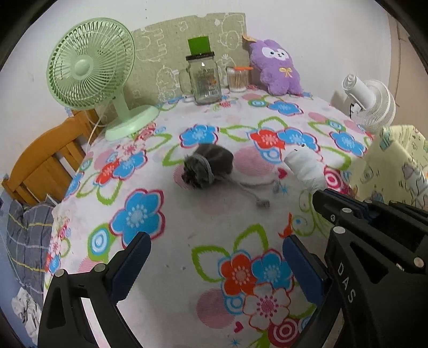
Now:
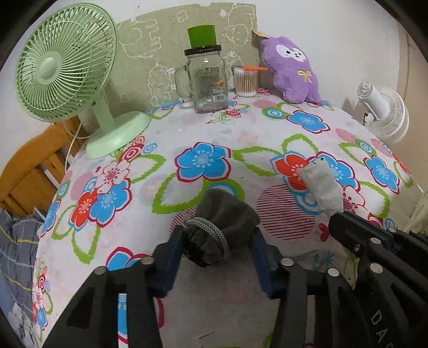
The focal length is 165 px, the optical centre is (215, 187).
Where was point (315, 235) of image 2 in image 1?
[274, 174]
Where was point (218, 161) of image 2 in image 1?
[210, 135]
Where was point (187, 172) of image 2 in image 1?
[187, 142]
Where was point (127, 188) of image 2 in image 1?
[144, 155]
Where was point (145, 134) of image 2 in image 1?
[155, 121]
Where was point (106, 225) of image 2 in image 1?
[127, 178]
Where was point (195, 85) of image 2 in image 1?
[195, 83]
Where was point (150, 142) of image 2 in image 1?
[160, 126]
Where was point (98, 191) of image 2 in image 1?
[120, 160]
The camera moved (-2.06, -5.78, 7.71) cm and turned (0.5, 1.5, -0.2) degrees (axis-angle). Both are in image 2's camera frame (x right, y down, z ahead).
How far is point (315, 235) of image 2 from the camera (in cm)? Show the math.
In image 1: (274, 174)
Lens distortion: too large to triangulate
Estimated depth ≈ 12.6 cm
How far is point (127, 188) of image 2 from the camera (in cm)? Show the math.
In image 1: (144, 155)
Lens distortion: too large to triangulate
Estimated depth ≈ 19.7 cm
